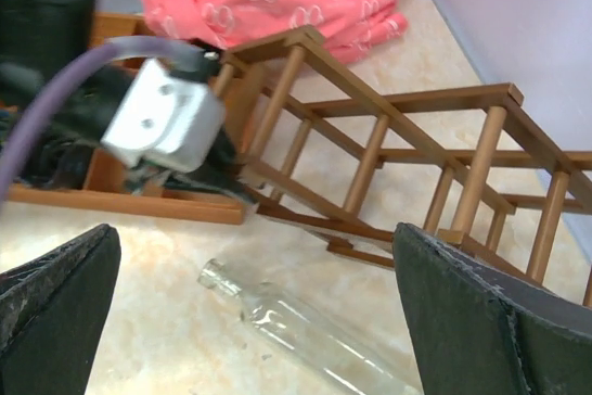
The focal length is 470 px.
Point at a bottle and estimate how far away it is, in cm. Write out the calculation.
Location: (293, 326)
Edge pixels: (302, 364), (332, 323)
Size in pixels = sqrt((332 - 302)**2 + (364 - 323)**2) = 51 px
Actual size ~ 5.3 cm
Distance from the camera = focal length * actual size / size in pixels = 470 * 5.3 / 51 = 48.8 cm
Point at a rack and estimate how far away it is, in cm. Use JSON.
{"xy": [296, 46], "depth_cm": 35.8}
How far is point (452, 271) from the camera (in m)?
0.104
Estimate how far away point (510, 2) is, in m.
0.589
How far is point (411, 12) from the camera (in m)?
0.703
